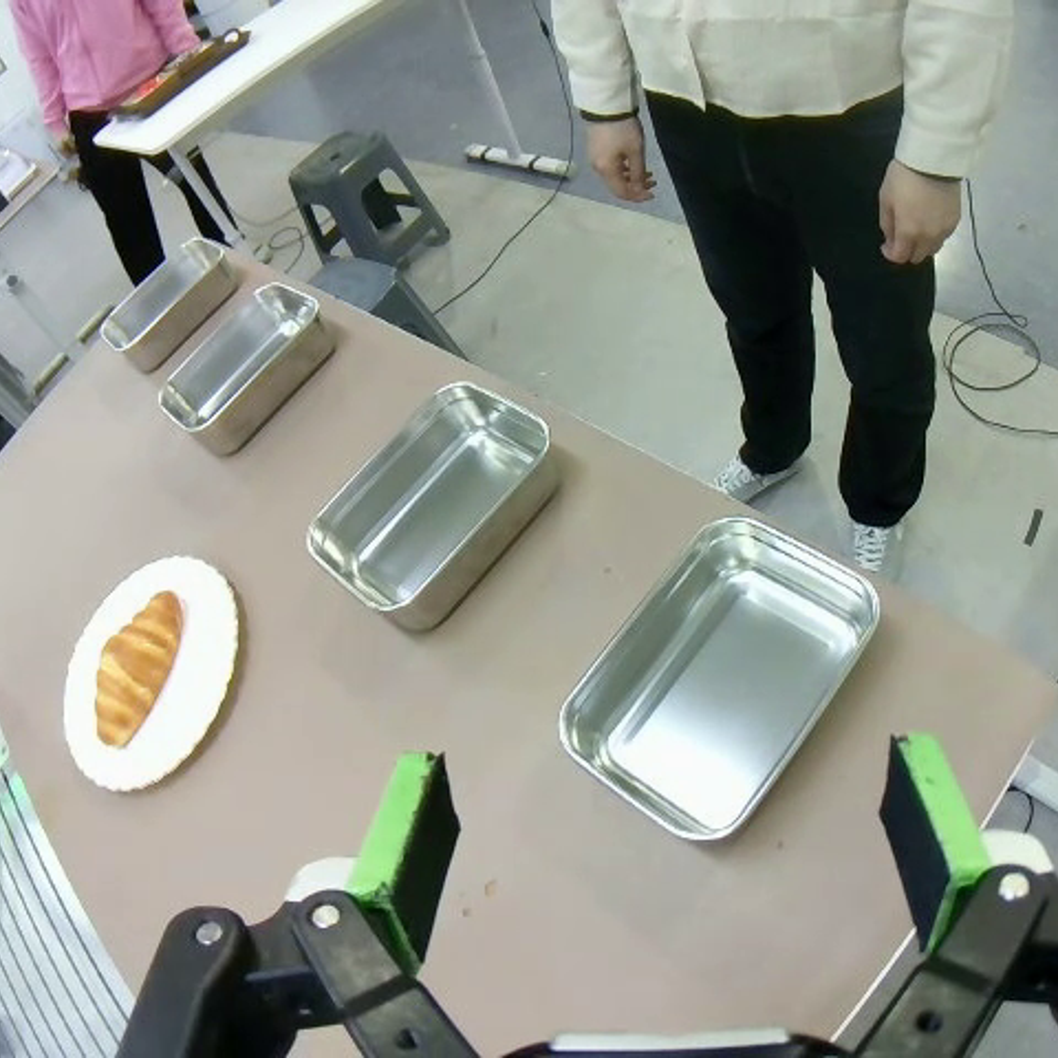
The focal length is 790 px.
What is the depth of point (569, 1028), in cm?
41.1
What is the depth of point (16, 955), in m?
0.66
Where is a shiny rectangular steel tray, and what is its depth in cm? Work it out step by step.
Pixel: (706, 693)
Endpoints: (629, 798), (810, 549)
Span in pixels = √((810 − 629)² + (798 − 549)²) = 308 px
Real span ≈ 19.1 cm
Depth = focal length × real span ÷ span in pixels = 790 × 19.1 ÷ 308 = 49.0 cm
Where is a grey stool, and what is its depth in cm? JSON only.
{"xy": [340, 177], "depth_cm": 193.4}
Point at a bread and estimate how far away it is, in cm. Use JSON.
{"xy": [137, 655], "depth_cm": 58.5}
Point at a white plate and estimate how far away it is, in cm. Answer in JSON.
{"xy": [197, 684], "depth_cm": 58.3}
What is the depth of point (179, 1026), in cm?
6.8
